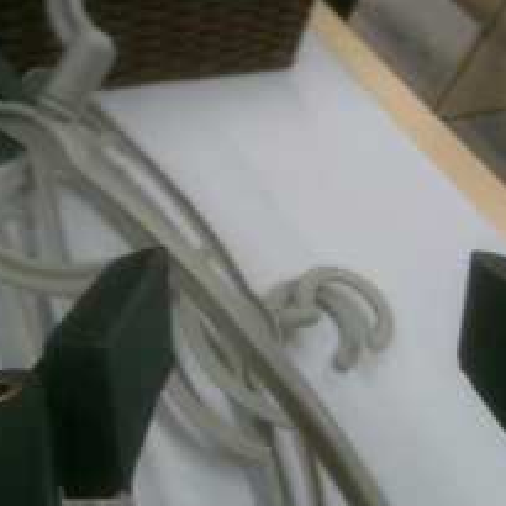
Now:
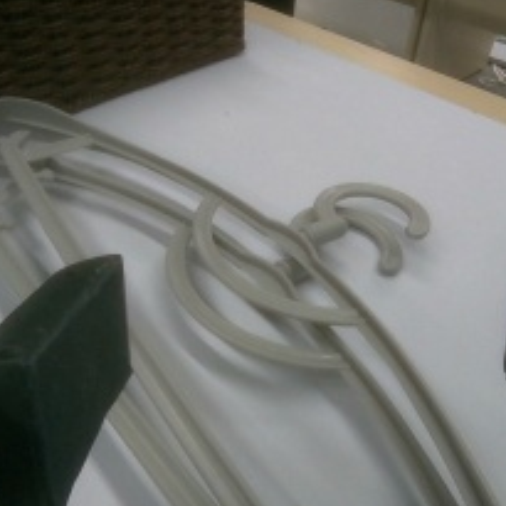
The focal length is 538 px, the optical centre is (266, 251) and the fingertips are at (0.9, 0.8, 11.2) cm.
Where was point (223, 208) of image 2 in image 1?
[216, 262]
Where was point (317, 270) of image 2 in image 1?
[278, 354]
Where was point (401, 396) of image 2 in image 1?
[303, 495]
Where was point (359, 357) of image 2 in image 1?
[284, 457]
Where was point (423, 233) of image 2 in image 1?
[384, 344]
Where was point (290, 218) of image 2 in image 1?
[270, 289]
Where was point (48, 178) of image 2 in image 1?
[75, 174]
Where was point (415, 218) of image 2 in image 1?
[382, 325]
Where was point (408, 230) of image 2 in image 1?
[372, 337]
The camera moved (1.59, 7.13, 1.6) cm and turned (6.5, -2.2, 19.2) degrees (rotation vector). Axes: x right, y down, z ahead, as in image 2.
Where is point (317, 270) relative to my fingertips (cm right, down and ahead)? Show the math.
Same point in image 1: (278, 354)
Lens distortion: small
With the camera's turn undone = (278, 354) rotated by (-6.5, 2.2, -19.2) degrees = (344, 405)
Shift in y = 405 - 270 = 135 px
Pixels from centre = 405 - 251 = 154 px
Depth = (focal length × move down - pixels from centre × move ahead) / shift = (538 × 7.13 - 154 × 1.6) / 135 = (3835.94 - 246.4) / 135 = 3589.54 / 135 = 26.6 cm
Right of the camera = (x - centre x) × depth / focal length = (317 - 266) × 26.6 / 538 = 2.5 cm
Down from the camera = (y - centre y) × depth / focal length = (270 - 251) × 26.6 / 538 = 0.9 cm
From the fingertips = (right, down, depth) - fingertips = (2.5, 0.9, 26.6) - (0.9, 0.8, 11.2) = (1.6, 0.1, 15.4) cm
Between the fingers? no
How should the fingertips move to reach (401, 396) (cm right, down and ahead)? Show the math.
Same point in image 1: (303, 495)
Lens distortion: small
With the camera's turn undone = (303, 495) rotated by (-6.5, 2.2, -19.2) degrees = (420, 542)
Shift in y = 542 - 396 = 146 px
Pixels from centre = 542 - 251 = 291 px
Depth = (focal length × move down - pixels from centre × move ahead) / shift = (538 × 7.13 - 291 × 1.6) / 146 = (3835.94 - 465.6) / 146 = 3370.34 / 146 = 23.1 cm
Right of the camera = (x - centre x) × depth / focal length = (401 - 266) × 23.1 / 538 = 5.8 cm
Down from the camera = (y - centre y) × depth / focal length = (396 - 251) × 23.1 / 538 = 6.2 cm
From the fingertips = (right, down, depth) - fingertips = (5.8, 6.2, 23.1) - (0.9, 0.8, 11.2) = (4.9, 5.4, 11.9) cm
Between the fingers? no
